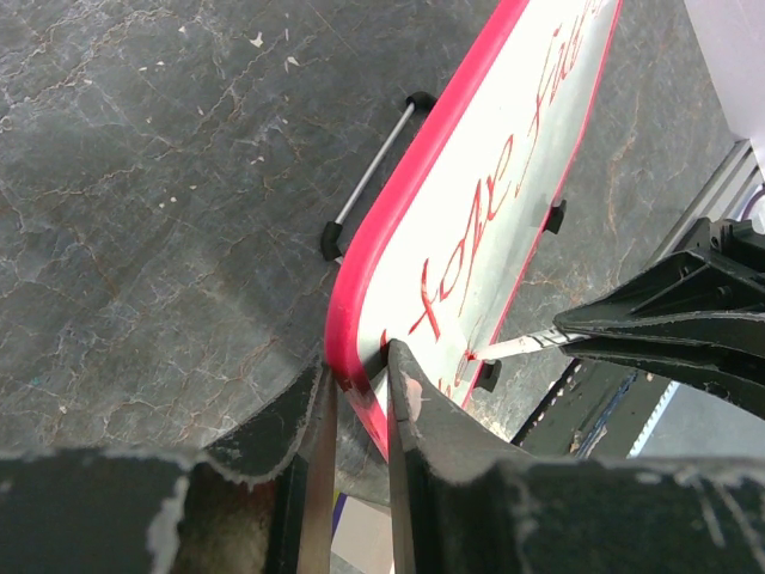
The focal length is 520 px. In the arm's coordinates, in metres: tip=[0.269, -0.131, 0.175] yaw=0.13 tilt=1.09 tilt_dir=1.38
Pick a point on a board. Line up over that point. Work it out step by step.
Board: at (442, 248)
Going straight down, the gripper lands at: (208, 353)
Error right in the image ≈ 0.023 m
Error up in the image ≈ 0.031 m
Image right, in the arm's axes = (cos(yaw), sin(yaw)) = (cos(0.13), sin(0.13)) = (0.992, 0.130)
Image up, in the arm's axes = (-sin(yaw), cos(yaw)) = (-0.130, 0.992)
Move = error right · image right + error up · image up = 0.023 · (0.992, 0.130) + 0.031 · (-0.130, 0.992) = (0.019, 0.034) m
Target = tip + move = (0.269, -0.131) + (0.019, 0.034) = (0.288, -0.097) m
Distance to move = √(0.019² + 0.034²) = 0.039 m
Lined up to begin with (within 0.02 m)? 0.039 ≥ 0.02, so no
